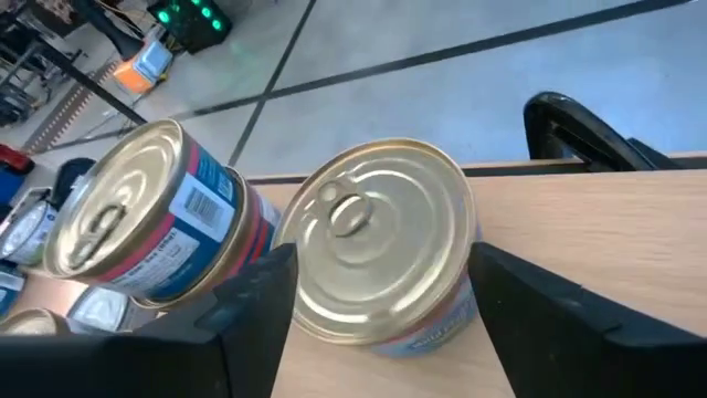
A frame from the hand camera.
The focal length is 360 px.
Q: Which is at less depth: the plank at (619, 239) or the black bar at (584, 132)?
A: The plank is nearer.
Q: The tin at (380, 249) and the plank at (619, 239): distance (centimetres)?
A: My estimate is 9.2 centimetres.
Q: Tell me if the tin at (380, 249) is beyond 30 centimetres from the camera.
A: nope
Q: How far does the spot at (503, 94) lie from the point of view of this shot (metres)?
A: Depth: 1.148 metres.
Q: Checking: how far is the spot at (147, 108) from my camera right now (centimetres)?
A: 281.5 centimetres.
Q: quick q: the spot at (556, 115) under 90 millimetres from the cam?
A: nope
